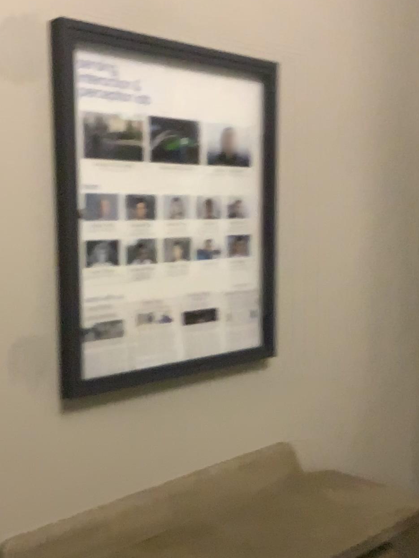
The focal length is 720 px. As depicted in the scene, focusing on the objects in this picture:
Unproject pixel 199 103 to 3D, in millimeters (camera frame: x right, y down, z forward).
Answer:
(-35, -617, 2543)

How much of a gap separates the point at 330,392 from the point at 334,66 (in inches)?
55.6

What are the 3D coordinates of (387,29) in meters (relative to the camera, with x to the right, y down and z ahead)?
(0.82, -1.15, 3.39)

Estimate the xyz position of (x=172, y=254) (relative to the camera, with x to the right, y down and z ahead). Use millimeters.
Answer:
(-127, -85, 2498)

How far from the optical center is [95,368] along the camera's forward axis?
7.52ft

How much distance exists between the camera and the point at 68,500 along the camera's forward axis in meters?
2.26

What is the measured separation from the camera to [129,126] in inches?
91.9

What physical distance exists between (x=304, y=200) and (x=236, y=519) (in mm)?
1297

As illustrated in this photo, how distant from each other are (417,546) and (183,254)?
1855mm

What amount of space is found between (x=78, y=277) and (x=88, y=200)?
0.80 feet

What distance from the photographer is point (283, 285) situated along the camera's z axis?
295 cm

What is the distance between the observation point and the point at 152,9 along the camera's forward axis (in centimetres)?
239

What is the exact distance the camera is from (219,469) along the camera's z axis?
2.70 m

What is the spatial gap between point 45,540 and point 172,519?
51cm

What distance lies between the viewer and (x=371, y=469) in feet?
11.5

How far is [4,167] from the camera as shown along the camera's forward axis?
2.03 m

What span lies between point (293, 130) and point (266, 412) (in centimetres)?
114

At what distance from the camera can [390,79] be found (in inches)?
135
